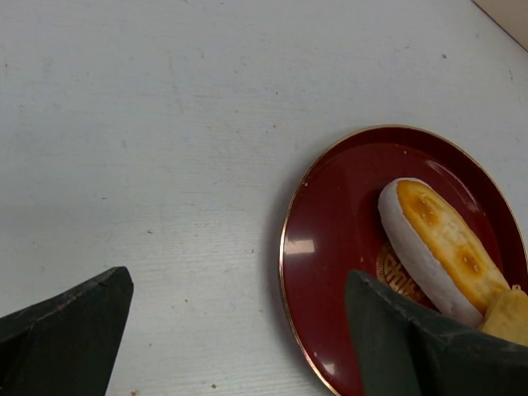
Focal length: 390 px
<question>Is the fake bread bun @ (439, 251) less than 40 cm from where the fingers end?</question>
<answer>yes</answer>
